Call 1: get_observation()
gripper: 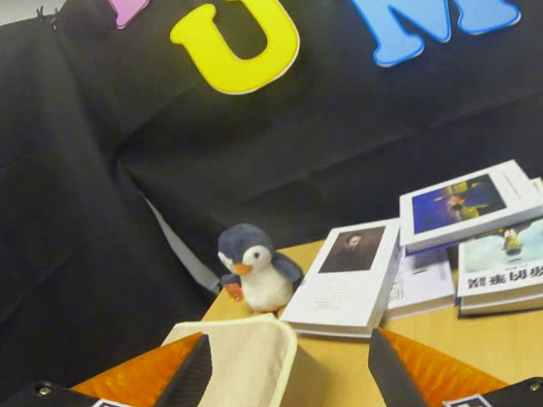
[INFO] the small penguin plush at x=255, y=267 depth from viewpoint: 569 mm
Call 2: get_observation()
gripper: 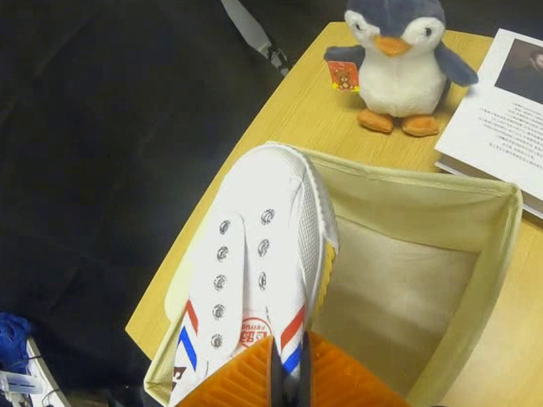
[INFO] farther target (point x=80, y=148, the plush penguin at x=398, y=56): point x=80, y=148
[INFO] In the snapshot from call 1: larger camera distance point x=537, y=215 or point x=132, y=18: point x=132, y=18
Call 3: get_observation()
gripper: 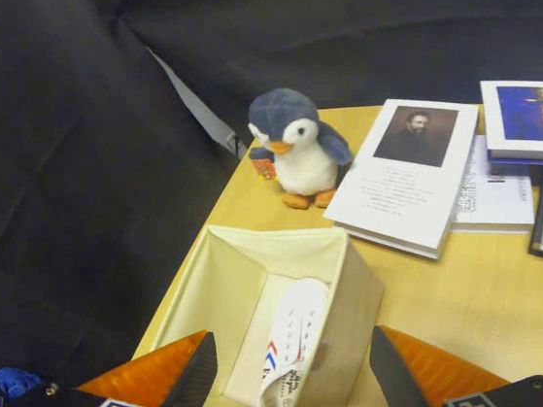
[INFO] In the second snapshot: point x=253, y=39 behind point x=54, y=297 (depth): 166 mm
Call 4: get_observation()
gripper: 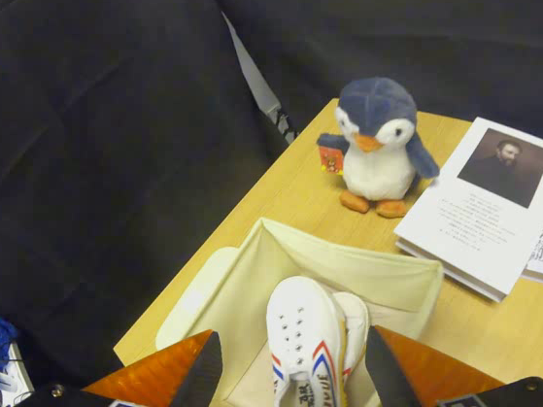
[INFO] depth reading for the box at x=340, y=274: 330 mm
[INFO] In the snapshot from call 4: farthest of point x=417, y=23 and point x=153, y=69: point x=153, y=69
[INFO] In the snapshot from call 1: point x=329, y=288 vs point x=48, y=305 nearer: point x=329, y=288
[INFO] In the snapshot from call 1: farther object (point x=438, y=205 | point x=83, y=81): point x=83, y=81
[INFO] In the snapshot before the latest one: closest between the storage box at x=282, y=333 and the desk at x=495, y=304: the desk
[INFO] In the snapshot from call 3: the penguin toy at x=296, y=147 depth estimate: 446 mm
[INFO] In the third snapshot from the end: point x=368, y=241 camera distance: 336 mm
